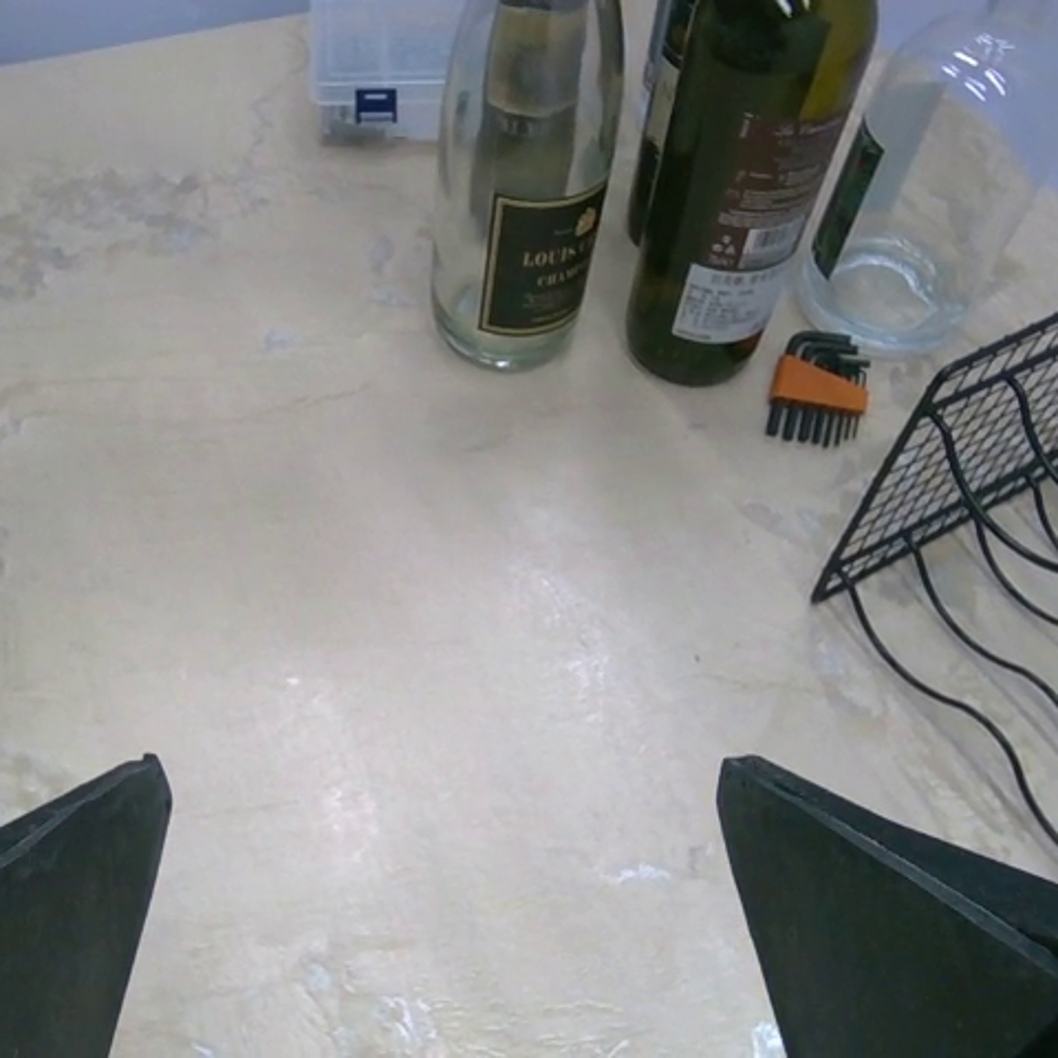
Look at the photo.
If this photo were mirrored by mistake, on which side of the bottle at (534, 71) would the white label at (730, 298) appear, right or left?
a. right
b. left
b.
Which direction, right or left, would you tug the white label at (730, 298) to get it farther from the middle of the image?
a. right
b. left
a.
